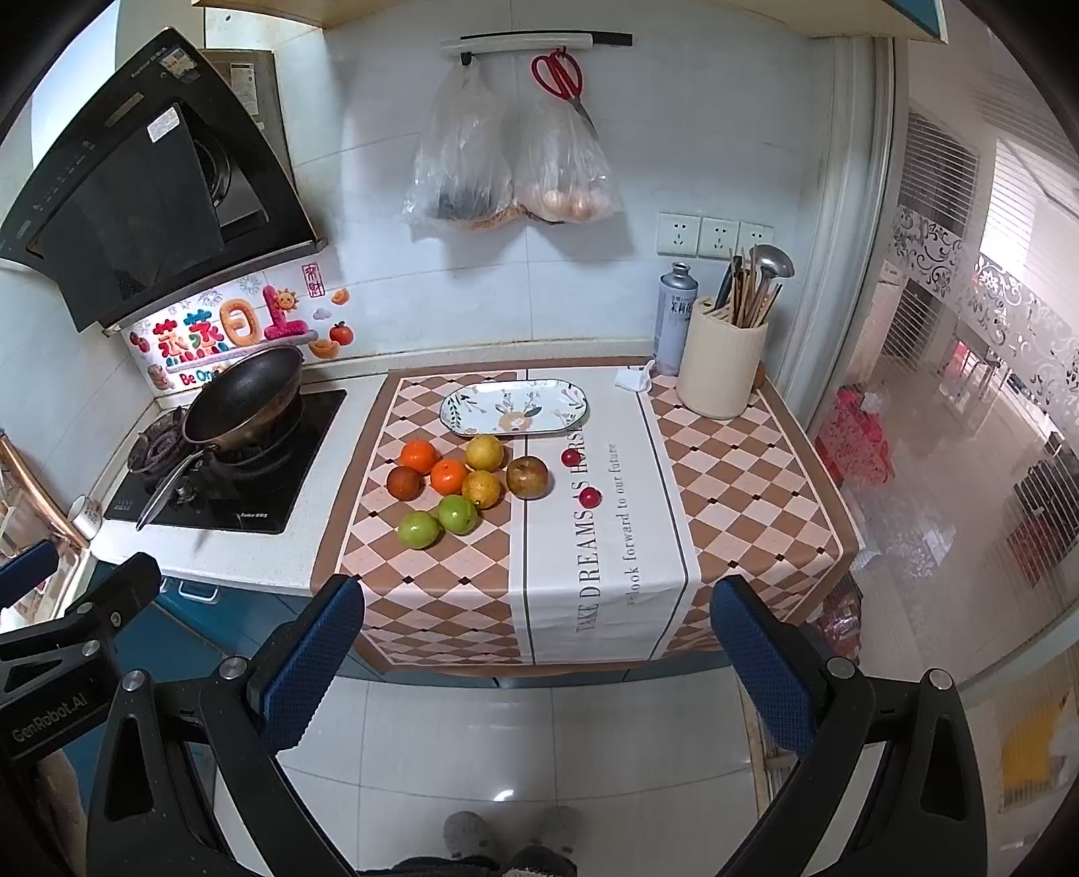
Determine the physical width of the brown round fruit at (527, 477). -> Around 6.5 cm, I'd say.
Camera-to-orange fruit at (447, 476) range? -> Roughly 63.9 cm.
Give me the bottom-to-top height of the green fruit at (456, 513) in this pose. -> It stands 4.5 cm high.
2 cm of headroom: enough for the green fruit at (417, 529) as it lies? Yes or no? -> no
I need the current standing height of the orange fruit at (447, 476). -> Its top is 4.5 cm up.
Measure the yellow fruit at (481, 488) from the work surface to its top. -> I'd say 4.9 cm.
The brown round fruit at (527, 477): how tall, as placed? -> It's 5.4 cm tall.
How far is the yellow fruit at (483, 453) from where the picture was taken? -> 65.8 cm, roughly.
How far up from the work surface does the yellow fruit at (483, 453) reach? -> It's 5.8 cm tall.
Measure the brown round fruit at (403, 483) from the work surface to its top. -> It stands 4.2 cm high.
